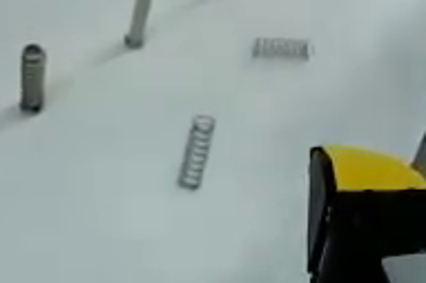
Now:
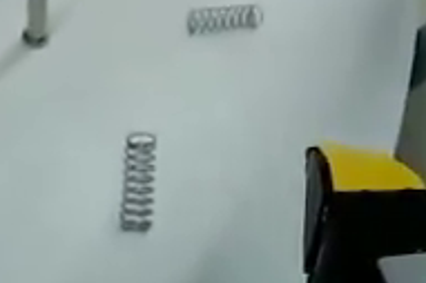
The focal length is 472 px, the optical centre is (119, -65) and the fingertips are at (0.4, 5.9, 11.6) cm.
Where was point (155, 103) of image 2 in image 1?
[217, 105]
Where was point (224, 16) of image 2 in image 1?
[283, 46]
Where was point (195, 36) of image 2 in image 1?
[257, 59]
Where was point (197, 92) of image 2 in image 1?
[252, 100]
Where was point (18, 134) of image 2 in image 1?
[110, 108]
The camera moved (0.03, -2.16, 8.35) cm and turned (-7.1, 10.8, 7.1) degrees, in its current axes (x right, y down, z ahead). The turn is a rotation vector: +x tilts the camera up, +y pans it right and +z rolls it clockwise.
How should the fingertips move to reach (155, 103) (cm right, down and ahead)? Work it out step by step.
Same point in image 1: (217, 105)
Lens distortion: significant, but it mostly cancels in the depth
Without the rotation = (217, 105) rotated by (7.1, -10.8, -7.1) degrees = (140, 31)
Disparity in y = 31 - 103 = -72 px
Pixels from centre = 31 - (-65) = 96 px
Depth = (focal length * move down - pixels from centre * move ahead) / disparity = (472 * (-2.16) - 96 * 8.35) / (-72) = (-1019.52 - 801.6) / (-72) = -1821.12 / (-72) = 25.3 cm
Right of the camera: about 2.0 cm
Down from the camera: about 9.5 cm
From the fingertips = (right, down, depth) - fingertips = (2.0, 9.5, 25.3) - (0.4, 5.9, 11.6) = (1.6, 3.6, 13.7) cm
Between the fingers? no
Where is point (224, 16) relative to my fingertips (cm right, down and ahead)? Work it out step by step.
Same point in image 1: (283, 46)
Lens distortion: too large to triangulate
Depth: about 30.2 cm
Right of the camera: about 6.9 cm
Down from the camera: about 5.4 cm
From the fingertips = (right, down, depth) - fingertips = (6.9, 5.4, 30.2) - (0.4, 5.9, 11.6) = (6.5, -0.5, 18.6) cm
Between the fingers? no
